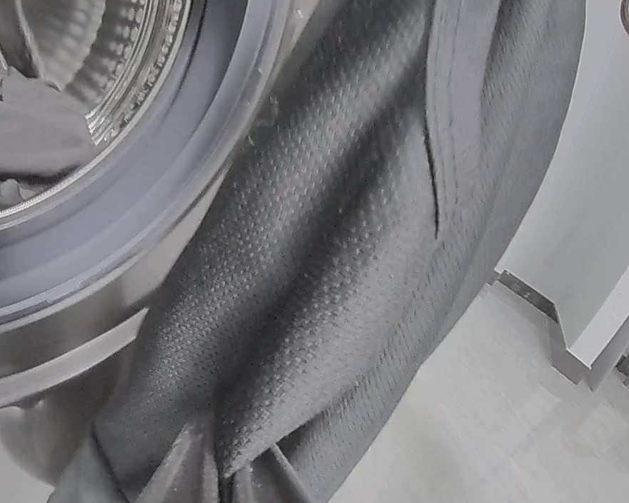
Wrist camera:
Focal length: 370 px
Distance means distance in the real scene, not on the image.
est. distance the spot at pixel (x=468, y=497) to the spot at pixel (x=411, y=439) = 0.160m
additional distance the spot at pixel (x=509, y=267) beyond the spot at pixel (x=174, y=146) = 2.180m
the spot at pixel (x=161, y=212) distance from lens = 0.193m
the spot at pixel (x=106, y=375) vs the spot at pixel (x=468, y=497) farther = The spot at pixel (x=468, y=497)
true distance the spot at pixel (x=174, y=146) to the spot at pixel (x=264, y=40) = 0.078m
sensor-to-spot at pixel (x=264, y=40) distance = 0.180m
